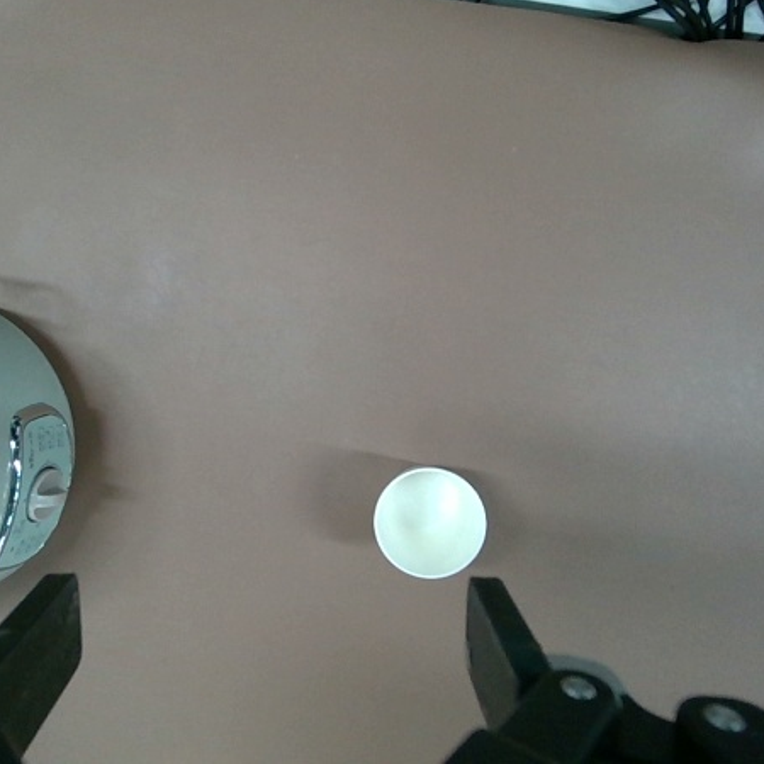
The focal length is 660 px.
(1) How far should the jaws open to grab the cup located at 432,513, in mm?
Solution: Approximately 77 mm.
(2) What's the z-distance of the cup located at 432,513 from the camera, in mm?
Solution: Around 476 mm.
